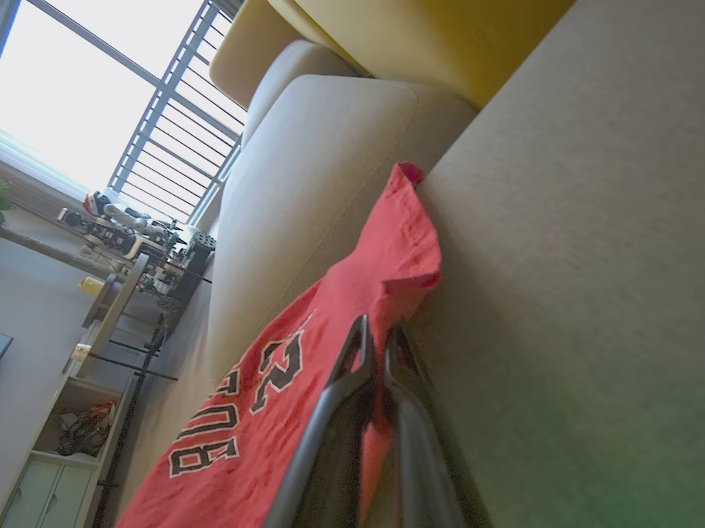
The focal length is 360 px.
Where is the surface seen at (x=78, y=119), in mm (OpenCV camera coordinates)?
(-2395, -1259, 3330)

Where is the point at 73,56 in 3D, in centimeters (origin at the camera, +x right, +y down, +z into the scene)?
(-227.1, -169.3, 310.4)

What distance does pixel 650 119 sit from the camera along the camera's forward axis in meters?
0.125

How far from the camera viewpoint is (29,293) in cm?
276.2

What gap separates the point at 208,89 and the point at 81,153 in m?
1.322

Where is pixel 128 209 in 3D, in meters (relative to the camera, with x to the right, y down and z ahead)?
(-1.701, -0.412, 2.875)

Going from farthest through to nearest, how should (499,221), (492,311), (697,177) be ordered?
(499,221) → (492,311) → (697,177)

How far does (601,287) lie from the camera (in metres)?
0.108

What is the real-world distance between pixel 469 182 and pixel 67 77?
4124 millimetres

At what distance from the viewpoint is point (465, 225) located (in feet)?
0.573

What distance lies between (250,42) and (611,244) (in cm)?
267.7

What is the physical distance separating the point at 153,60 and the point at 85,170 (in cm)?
121.3

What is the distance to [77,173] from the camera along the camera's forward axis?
3.536 m

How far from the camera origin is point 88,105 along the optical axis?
3.297 metres

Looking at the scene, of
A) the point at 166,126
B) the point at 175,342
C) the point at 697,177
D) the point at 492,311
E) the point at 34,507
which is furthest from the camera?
the point at 166,126

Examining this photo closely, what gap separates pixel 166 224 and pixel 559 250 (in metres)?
3.307

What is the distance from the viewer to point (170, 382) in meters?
2.131

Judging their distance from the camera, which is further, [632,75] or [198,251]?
[198,251]

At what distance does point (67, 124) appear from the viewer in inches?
131.12

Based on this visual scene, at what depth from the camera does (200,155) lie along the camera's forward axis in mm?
3646

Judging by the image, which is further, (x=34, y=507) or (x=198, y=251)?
(x=198, y=251)

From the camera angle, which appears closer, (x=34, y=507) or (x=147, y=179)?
(x=34, y=507)

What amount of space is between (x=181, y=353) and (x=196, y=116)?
2300 mm
